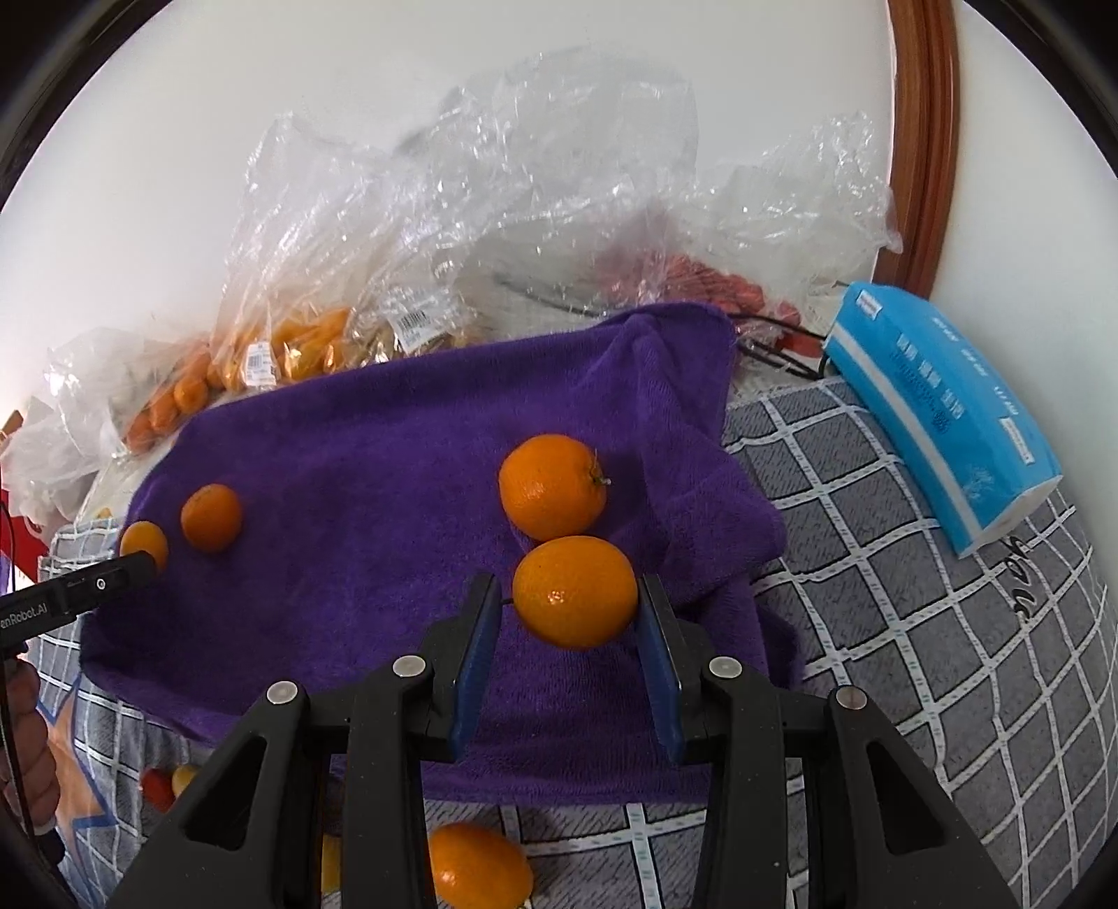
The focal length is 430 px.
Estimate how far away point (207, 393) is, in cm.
31.1
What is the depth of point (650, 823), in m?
0.105
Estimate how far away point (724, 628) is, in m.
0.122
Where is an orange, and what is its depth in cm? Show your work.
Location: (576, 585)
Edge pixels: (512, 592), (637, 592)
Size in pixels = 637 - 512 = 125 px
Physical size ≈ 3.2 cm
Distance from the camera = focal length * physical size / size in pixels = 430 * 3.2 / 125 = 11.0 cm
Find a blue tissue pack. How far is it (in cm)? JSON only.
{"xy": [917, 405], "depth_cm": 15.9}
